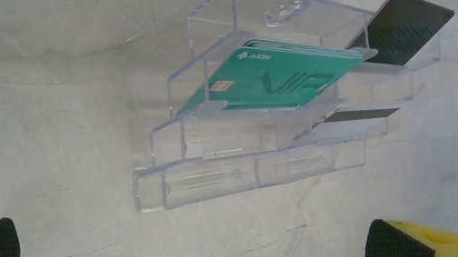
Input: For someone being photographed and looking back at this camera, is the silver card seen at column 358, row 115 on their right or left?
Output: Left.
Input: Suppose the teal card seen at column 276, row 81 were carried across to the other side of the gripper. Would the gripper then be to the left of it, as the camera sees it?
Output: No.
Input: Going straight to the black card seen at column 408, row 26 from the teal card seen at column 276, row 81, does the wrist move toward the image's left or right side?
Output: Right.
